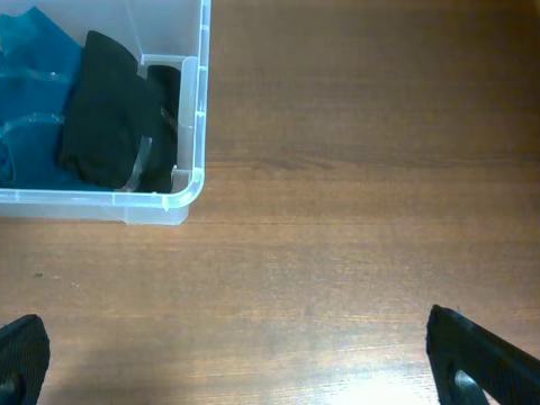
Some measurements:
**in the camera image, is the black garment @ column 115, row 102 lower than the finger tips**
No

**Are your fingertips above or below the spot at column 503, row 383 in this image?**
Above

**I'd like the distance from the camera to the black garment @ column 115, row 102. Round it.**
Approx. 37 cm

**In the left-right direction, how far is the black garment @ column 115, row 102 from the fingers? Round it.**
Left: 11 cm

